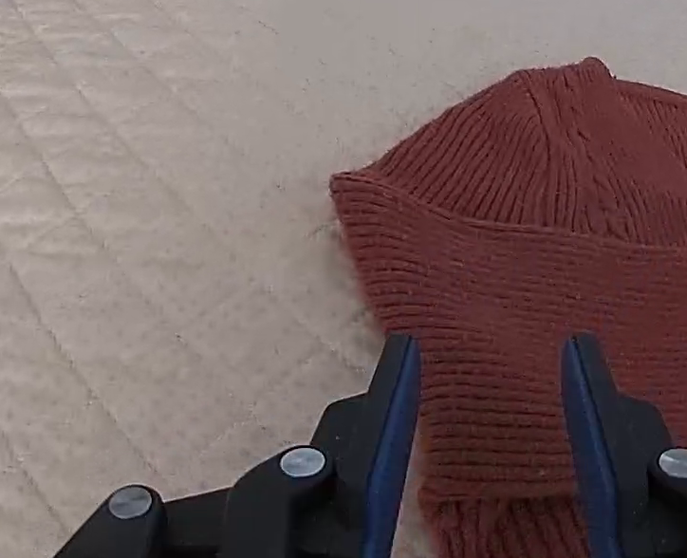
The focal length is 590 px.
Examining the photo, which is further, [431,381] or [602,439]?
[431,381]

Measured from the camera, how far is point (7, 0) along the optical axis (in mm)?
256

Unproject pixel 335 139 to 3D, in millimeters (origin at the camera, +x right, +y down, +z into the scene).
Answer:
(-4, -51, 213)

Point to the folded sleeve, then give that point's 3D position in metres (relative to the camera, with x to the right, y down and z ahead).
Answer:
(620, 306), at (0.077, 0.009, 0.153)

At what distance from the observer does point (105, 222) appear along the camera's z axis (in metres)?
0.185

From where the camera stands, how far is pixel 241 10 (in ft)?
0.850

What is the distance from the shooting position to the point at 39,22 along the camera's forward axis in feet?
0.808

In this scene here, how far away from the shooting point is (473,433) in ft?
0.459

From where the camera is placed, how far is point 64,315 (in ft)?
0.541

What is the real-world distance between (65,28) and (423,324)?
22.2 cm

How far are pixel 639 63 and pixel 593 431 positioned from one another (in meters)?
0.258

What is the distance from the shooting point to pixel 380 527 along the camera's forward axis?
77 mm

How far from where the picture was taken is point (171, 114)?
21.5cm

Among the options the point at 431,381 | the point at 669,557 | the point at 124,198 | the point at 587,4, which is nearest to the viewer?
the point at 669,557

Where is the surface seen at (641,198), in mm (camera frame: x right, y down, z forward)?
(108, -28, 192)

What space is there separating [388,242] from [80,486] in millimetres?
113

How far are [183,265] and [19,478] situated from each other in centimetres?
8.3

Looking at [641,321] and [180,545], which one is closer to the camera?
[180,545]
